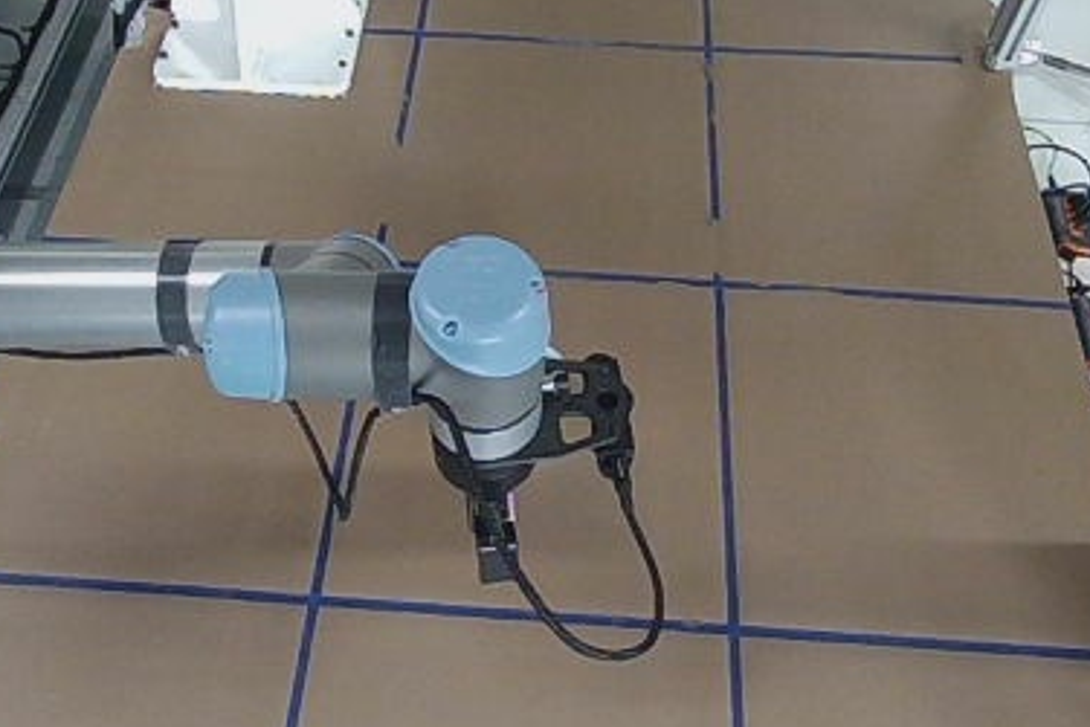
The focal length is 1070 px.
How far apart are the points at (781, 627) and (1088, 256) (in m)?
0.709
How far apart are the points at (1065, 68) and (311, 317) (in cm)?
140.8
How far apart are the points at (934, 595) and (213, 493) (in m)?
0.718
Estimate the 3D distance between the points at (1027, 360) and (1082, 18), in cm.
76.5
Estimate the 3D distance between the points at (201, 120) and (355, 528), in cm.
61.8
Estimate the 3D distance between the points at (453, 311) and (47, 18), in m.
2.392
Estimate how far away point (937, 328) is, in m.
1.203
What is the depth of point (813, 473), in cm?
110.0
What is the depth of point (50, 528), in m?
1.065
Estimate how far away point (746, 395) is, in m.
1.153
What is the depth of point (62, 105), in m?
2.563
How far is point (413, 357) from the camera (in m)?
0.593
